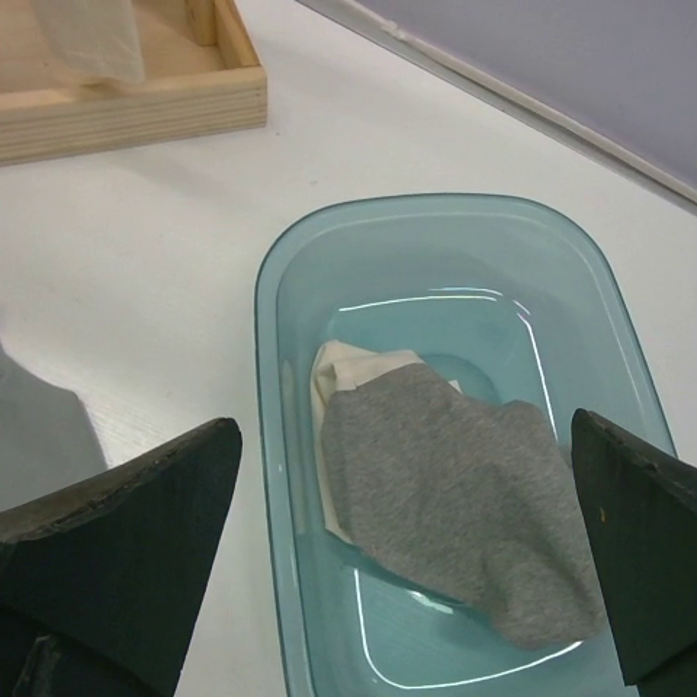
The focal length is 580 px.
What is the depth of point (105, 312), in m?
0.406
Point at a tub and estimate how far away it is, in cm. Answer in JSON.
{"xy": [494, 286], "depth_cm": 45.7}
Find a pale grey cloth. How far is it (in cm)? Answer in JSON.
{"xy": [455, 490], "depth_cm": 35.3}
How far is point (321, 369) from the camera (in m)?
0.404
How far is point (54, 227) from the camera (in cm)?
42.2
